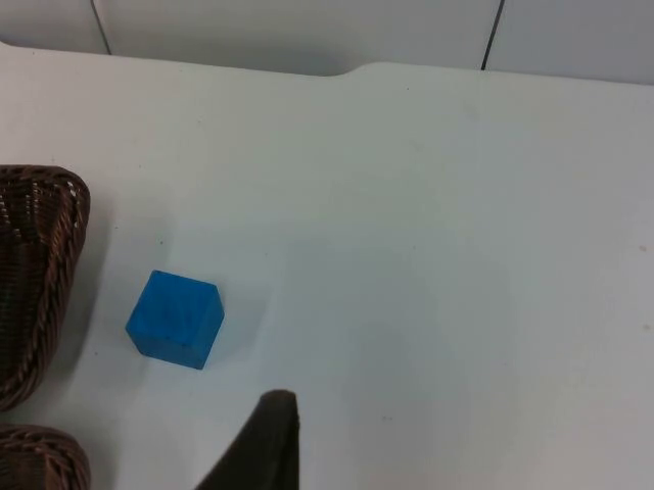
From the camera, how far is pixel 77,256? [metres] Reply in plain English. -> Its depth is about 0.443 m.
Estimate the distance between the camera and pixel 198,180. [metres] Reply in plain English. -> It's 0.559 m away.
I'm trying to tell which is farther from the camera, pixel 39,196 or pixel 123,51. Reply in plain English. -> Probably pixel 123,51.
Length of the straight line joining pixel 304,311 and pixel 77,256? [metres] Reply in plain English. -> About 0.171 m.
Please tell me whether pixel 68,121 or pixel 644,454 is farther from the camera. Reply in plain English. -> Pixel 68,121.
